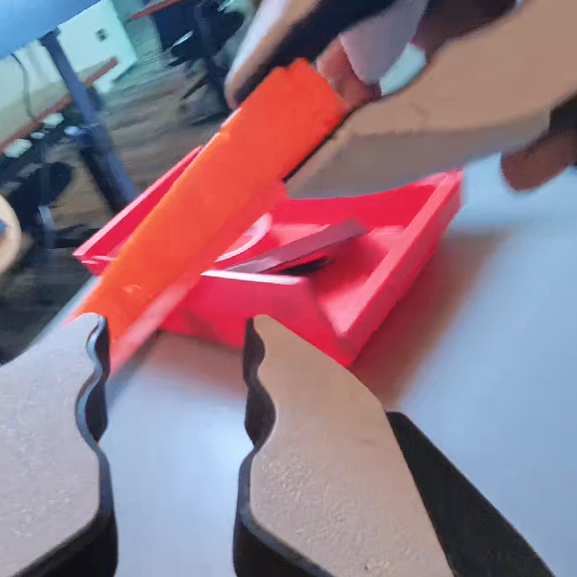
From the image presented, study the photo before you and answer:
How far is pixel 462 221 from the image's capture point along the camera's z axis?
1.700 feet

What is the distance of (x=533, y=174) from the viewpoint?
15.1cm

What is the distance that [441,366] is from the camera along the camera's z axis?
15.14 inches

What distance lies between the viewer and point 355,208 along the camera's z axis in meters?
0.540

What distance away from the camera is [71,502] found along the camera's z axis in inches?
2.56

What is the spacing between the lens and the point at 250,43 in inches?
5.19

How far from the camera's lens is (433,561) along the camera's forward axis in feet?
0.225

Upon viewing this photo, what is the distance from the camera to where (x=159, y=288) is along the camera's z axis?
0.455 ft

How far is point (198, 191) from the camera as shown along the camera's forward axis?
132 mm
